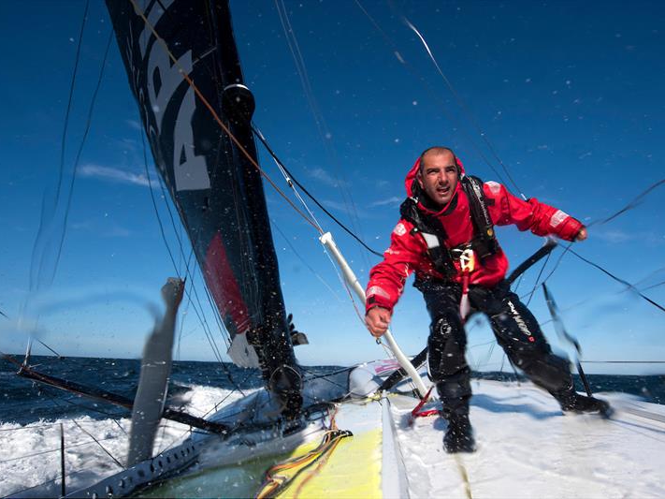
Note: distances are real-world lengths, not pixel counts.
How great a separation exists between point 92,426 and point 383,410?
21.8 ft

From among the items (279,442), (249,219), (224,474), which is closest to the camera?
(224,474)

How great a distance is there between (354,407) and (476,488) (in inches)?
90.9

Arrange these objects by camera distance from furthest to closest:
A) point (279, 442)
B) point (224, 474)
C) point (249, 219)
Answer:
1. point (249, 219)
2. point (279, 442)
3. point (224, 474)

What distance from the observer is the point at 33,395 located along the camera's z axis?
11049mm

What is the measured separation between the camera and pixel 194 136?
147 inches

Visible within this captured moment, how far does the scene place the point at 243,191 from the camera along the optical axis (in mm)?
3192

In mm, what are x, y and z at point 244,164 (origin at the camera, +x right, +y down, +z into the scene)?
(-794, -766, 3206)

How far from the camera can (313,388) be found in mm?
4814

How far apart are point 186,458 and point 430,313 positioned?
1.85 metres

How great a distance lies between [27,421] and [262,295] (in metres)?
7.86

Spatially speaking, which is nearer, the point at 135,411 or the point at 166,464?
the point at 166,464

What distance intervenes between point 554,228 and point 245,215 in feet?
7.77

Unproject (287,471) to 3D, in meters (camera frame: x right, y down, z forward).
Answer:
(-0.23, 1.13, 1.81)

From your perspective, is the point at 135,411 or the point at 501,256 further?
the point at 135,411

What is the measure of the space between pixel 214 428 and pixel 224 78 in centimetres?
304

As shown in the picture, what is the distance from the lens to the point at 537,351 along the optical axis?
2067mm

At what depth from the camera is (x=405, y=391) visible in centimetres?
419

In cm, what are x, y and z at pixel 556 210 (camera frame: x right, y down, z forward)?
(135, -24, 220)

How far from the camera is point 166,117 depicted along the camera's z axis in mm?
4035

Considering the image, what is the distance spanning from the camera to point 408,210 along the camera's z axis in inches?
86.5

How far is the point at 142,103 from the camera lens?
465 cm

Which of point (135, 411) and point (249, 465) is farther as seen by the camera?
point (135, 411)
